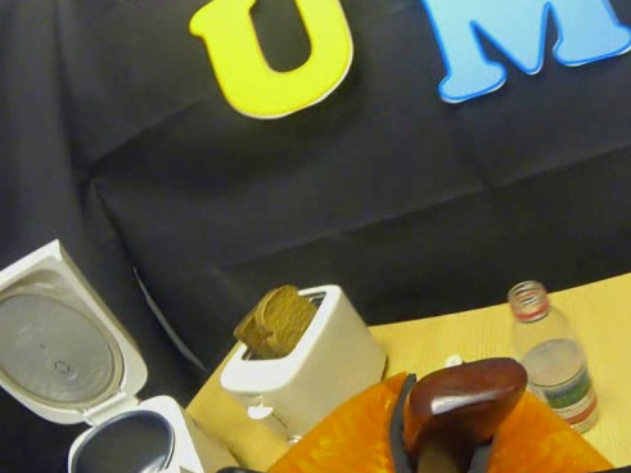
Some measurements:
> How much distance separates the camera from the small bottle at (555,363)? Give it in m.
I'd estimate 0.306 m.
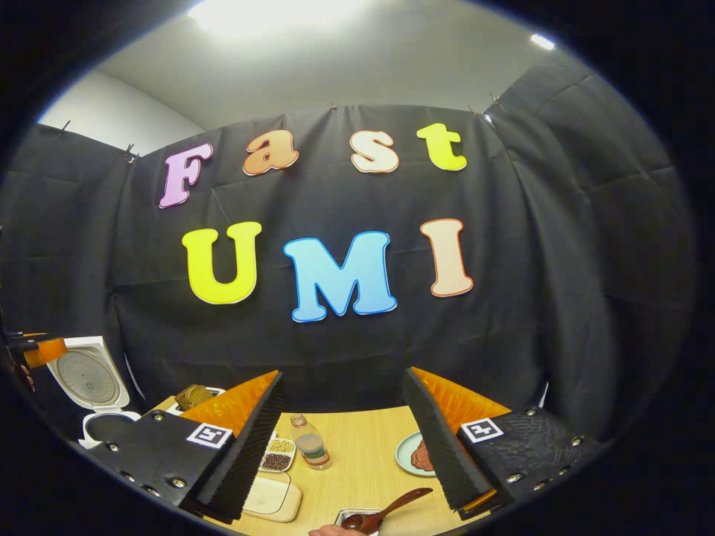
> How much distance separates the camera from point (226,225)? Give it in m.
I'd estimate 0.818 m.
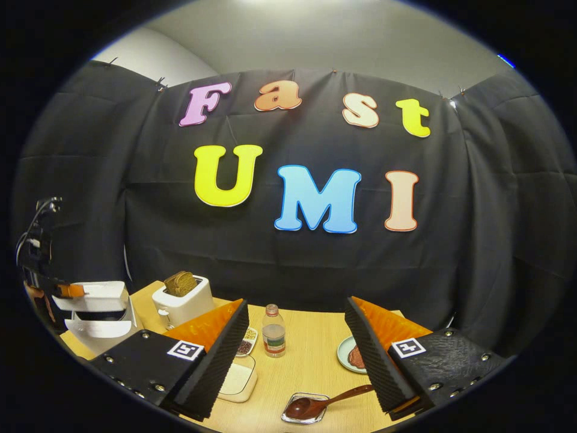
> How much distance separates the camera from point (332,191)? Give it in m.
I'd estimate 0.832 m.
